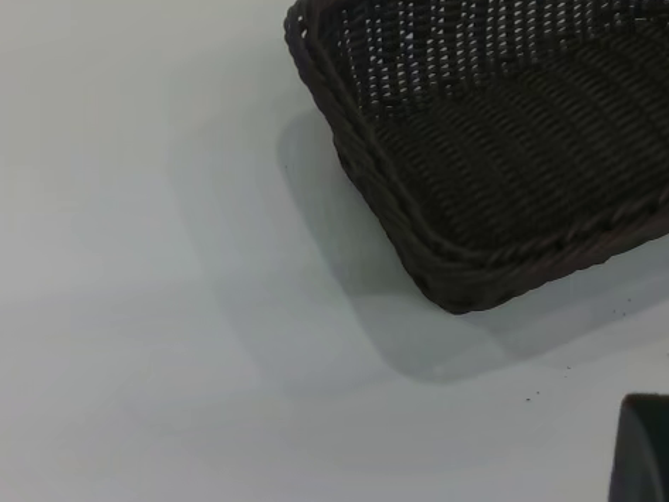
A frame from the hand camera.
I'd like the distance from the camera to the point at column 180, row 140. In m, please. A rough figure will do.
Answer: Estimated at 0.53 m.
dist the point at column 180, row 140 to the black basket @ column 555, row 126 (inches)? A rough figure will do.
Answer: Roughly 9 in.
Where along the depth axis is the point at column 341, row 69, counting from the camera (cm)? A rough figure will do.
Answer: Close to 50 cm.
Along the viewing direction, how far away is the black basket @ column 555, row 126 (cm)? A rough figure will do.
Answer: It's about 53 cm away.
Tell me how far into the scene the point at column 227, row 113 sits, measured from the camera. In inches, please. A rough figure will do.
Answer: 21 in, roughly.
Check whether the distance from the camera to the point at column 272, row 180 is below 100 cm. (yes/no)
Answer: yes
